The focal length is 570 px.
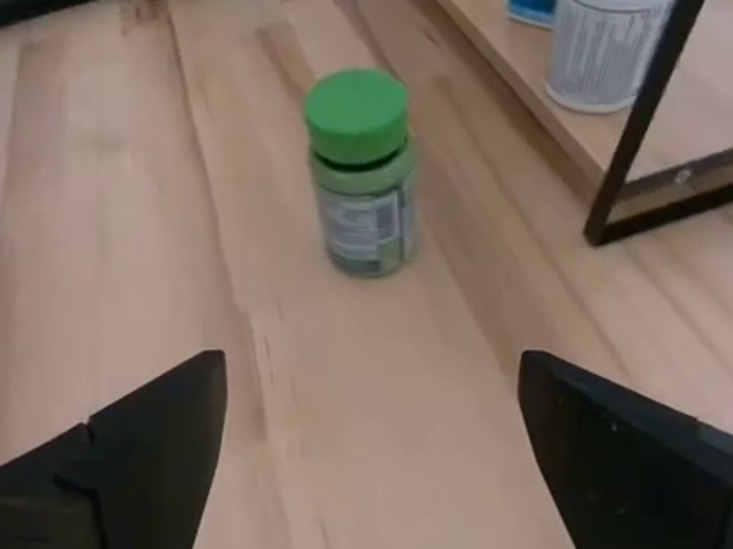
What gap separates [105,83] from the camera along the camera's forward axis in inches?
17.11

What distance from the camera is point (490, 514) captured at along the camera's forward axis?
0.752 feet

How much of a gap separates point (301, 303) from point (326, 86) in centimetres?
11.0

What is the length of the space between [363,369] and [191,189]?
170 mm

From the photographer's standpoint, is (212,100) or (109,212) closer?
(109,212)

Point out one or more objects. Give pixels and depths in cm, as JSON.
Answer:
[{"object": "green-capped medicine bottle", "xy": [359, 177], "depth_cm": 24.8}]

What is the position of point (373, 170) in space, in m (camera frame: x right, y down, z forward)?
(0.002, -0.045, 0.247)

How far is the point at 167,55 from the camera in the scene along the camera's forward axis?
451 mm

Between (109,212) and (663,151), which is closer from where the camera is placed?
(663,151)

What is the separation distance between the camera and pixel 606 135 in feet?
0.945

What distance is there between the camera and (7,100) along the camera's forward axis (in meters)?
0.432

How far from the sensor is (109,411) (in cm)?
7.6

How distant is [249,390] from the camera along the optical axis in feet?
0.881

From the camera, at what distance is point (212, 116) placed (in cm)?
39.7

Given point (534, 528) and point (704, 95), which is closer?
point (534, 528)

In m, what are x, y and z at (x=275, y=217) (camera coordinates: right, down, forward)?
(-0.055, -0.034, 0.335)

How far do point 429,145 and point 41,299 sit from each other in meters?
0.249

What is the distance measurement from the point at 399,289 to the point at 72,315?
0.180 metres
